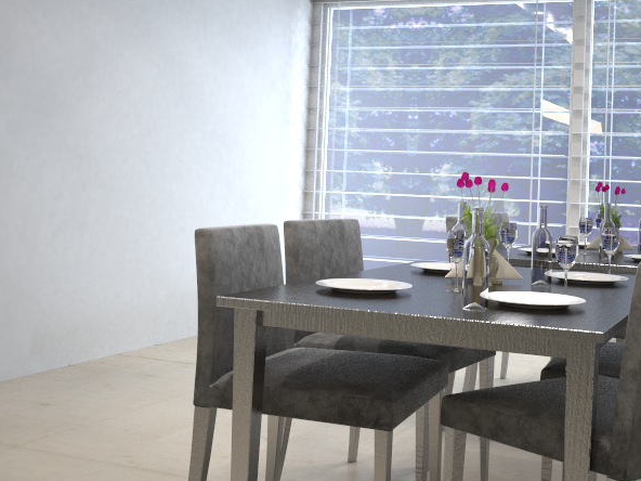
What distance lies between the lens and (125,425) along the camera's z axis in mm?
3474

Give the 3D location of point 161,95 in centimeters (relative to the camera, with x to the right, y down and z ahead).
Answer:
(-81, -74, 493)

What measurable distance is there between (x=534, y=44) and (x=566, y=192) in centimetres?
93

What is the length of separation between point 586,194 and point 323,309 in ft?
13.5

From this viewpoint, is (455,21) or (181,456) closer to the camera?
(181,456)

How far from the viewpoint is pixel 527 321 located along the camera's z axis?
1746mm

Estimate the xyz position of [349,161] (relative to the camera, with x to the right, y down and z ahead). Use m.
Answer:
(0.19, -0.52, 6.36)

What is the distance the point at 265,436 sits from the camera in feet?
11.0

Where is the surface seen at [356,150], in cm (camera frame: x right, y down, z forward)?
(24, -59, 623)

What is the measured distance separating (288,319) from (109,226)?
2.87 meters

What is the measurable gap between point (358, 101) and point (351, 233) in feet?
11.5

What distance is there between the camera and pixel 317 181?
253 inches

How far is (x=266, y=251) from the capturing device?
2381 mm

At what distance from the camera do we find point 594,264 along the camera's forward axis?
3.12 meters

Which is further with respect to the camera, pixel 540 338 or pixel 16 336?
pixel 16 336

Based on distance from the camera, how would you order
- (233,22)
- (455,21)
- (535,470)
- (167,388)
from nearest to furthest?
(535,470) → (167,388) → (233,22) → (455,21)

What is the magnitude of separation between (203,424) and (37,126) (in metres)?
2.42

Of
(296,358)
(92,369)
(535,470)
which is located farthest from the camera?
(92,369)

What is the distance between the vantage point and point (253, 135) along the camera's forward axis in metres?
5.78

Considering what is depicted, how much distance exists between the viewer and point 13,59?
4.02m

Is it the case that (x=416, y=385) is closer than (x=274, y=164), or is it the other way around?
(x=416, y=385)

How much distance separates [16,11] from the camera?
13.1ft

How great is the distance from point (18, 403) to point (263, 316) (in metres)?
2.09
